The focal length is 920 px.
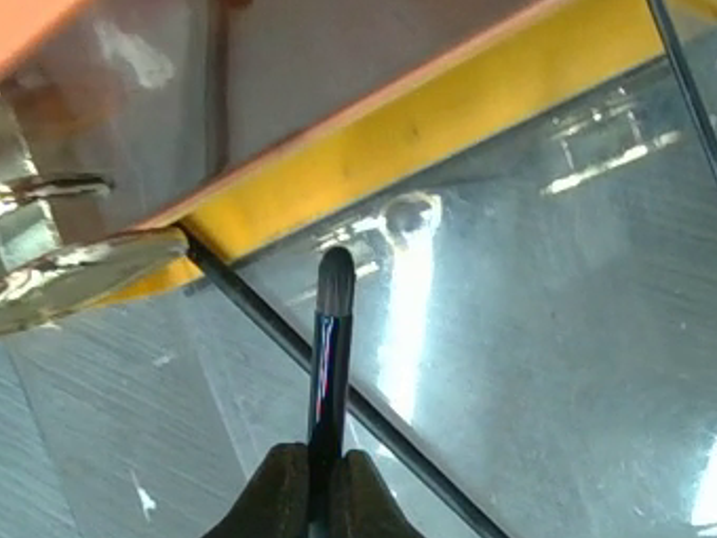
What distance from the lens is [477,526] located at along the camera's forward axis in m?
0.30

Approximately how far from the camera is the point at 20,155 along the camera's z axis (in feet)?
0.36

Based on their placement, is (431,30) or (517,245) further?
(517,245)

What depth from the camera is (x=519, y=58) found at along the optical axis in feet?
0.65

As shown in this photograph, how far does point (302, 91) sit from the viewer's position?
125 mm

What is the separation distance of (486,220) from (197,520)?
0.602 ft

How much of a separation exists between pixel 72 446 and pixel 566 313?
24.3 centimetres

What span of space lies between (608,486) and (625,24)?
152 mm

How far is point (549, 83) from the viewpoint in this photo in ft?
0.65

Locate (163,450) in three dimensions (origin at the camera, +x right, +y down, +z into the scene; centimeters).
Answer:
(-8.3, 7.7, 38.0)

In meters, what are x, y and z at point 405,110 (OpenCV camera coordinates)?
(0.011, -0.036, 0.213)

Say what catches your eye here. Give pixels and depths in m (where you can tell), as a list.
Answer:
- gold knob (39, 252): 0.124 m
- thin dark makeup pencil (327, 347)

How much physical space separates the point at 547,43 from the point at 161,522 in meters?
0.28

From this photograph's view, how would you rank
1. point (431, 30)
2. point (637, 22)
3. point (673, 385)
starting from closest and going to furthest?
point (431, 30) < point (637, 22) < point (673, 385)

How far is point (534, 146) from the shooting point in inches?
10.90

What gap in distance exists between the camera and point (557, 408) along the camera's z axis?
286 millimetres

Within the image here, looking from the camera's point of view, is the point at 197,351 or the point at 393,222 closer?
the point at 393,222

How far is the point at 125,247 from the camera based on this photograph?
5.09 inches
